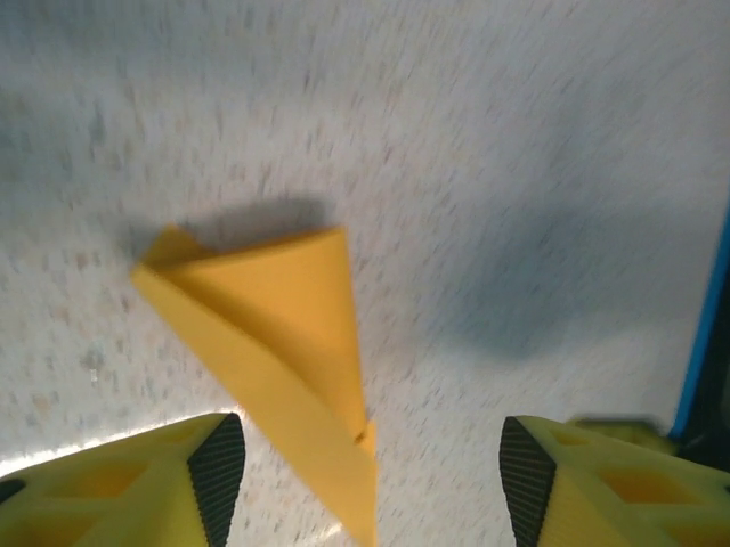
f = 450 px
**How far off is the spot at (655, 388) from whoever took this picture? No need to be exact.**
about 50cm

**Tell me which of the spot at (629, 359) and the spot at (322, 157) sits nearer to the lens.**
the spot at (322, 157)

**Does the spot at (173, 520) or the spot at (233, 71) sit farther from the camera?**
the spot at (233, 71)

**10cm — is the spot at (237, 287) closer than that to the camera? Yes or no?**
no

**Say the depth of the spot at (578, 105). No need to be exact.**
about 28cm

